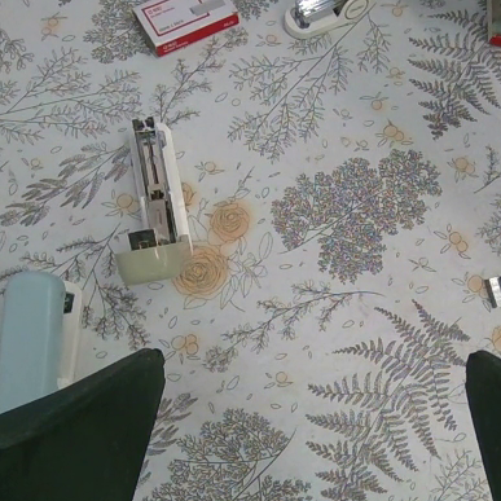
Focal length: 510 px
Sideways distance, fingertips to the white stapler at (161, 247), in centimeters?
left: 9.2

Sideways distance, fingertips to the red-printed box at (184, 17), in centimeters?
left: 9.9

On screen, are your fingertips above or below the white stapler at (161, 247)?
Below

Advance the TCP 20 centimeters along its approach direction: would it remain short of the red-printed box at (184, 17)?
Yes

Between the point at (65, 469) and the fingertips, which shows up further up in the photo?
The fingertips

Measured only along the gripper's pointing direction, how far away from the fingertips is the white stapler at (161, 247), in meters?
0.133

